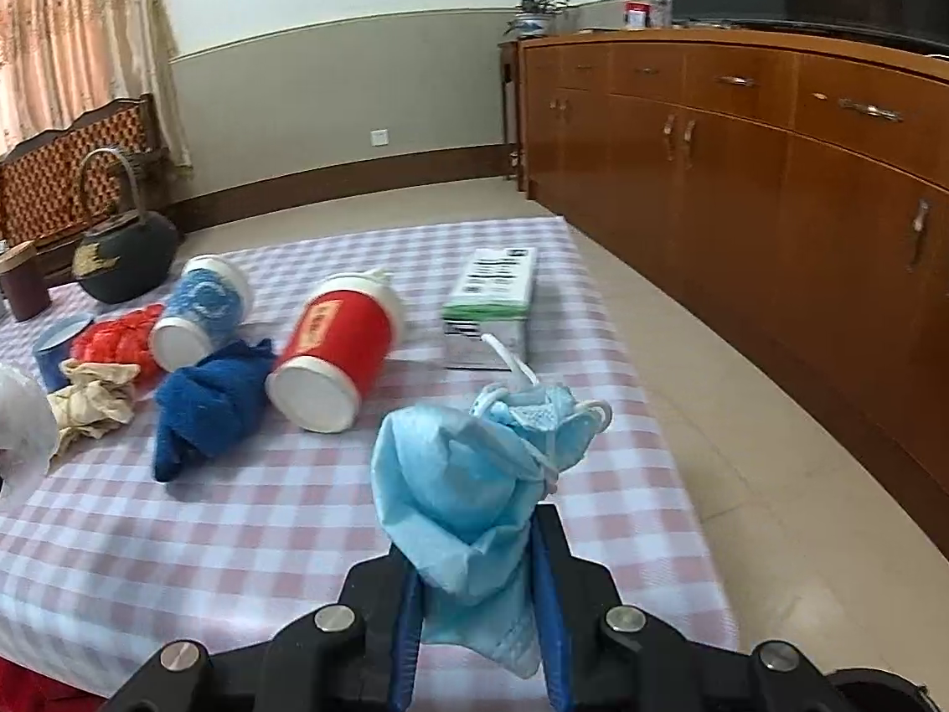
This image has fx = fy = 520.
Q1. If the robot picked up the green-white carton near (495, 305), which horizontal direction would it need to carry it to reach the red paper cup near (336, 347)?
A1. left

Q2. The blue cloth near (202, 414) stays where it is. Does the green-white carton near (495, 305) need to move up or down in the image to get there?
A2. down

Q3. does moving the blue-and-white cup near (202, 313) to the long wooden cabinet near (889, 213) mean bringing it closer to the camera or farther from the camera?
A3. farther

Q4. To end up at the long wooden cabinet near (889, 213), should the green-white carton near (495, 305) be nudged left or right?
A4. right

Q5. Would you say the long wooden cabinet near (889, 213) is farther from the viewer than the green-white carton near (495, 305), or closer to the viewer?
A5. farther

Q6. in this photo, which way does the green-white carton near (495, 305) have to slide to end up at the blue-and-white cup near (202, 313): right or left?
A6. left

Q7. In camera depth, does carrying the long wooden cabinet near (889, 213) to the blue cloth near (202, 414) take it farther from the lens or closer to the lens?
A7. closer

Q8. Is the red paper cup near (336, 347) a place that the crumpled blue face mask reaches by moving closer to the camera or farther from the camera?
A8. farther

